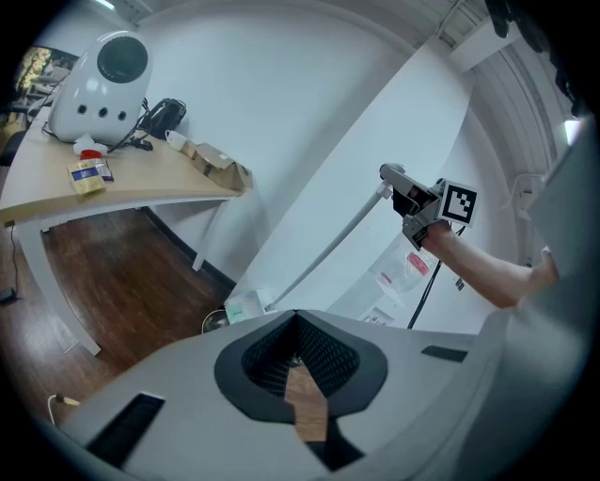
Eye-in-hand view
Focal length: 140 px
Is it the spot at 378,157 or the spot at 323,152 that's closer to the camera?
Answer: The spot at 378,157 is closer to the camera.
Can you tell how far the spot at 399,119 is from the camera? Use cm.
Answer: I'd estimate 49.5 cm.
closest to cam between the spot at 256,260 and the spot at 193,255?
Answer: The spot at 256,260 sits closer.
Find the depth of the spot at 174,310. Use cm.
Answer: It's roughly 65.2 cm from the lens.
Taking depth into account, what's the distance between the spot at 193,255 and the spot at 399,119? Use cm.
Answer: 169.5 cm or so.
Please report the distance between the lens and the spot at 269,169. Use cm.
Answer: It's about 82.7 cm away.
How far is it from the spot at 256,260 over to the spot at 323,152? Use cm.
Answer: It's about 76.5 cm.
